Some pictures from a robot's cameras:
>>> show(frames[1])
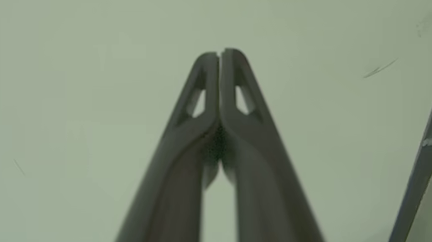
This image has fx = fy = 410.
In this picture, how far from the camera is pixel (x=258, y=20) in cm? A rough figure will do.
60
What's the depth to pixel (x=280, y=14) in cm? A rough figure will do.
60
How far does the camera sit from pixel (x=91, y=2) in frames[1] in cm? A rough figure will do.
53
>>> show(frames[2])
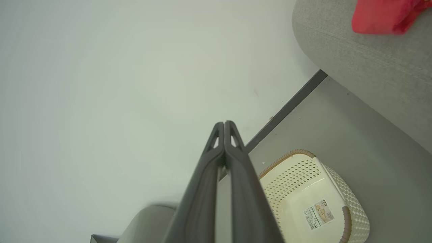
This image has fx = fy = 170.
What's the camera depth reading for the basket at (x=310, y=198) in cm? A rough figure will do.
49
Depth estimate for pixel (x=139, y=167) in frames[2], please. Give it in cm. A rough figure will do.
84
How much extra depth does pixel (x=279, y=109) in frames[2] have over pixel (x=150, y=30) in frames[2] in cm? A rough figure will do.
24
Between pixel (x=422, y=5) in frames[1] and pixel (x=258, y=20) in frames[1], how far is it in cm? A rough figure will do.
28
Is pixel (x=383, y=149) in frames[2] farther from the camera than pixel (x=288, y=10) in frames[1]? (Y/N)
N
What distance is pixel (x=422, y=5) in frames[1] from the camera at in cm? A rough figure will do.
65
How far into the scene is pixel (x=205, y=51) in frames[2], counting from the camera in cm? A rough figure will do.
53
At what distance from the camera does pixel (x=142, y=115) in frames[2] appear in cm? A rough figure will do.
69
